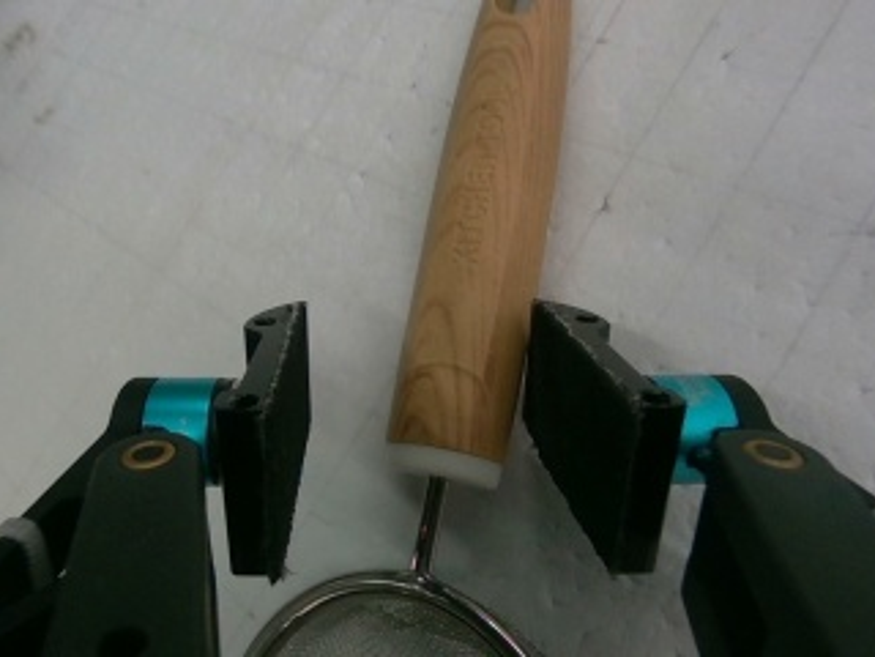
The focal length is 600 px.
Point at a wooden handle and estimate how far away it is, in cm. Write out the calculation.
Pixel: (466, 346)
Edges: (429, 225), (542, 246)
Size in the image = √((542 − 429)² + (246 − 225)²) = 115 px
Physical size ≈ 2.2 cm
Distance from the camera = focal length × physical size / size in the image = 600 × 2.2 / 115 = 11.5 cm
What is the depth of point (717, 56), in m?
0.12
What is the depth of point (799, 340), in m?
0.10
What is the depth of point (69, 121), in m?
0.20
